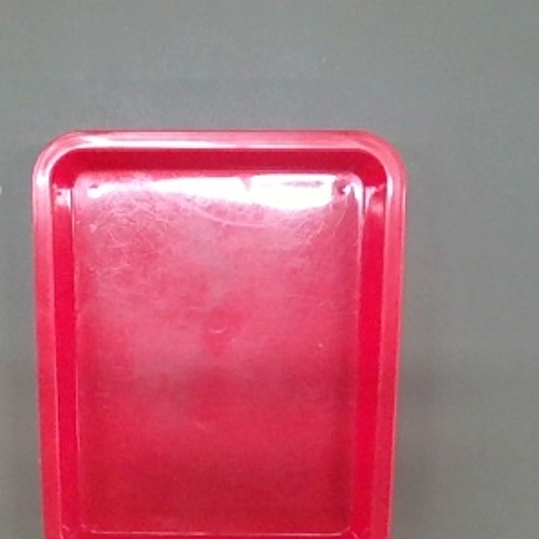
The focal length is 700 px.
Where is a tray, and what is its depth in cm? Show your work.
Location: (219, 268)
Edges: (38, 353), (395, 353)
Size in the image = 395 - 38 = 357 px
Actual size ≈ 26.1 cm
Distance from the camera = focal length * actual size / size in the image = 700 * 26.1 / 357 = 51.2 cm
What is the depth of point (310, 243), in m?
0.526
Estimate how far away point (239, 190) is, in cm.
52.1
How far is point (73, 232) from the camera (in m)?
0.527
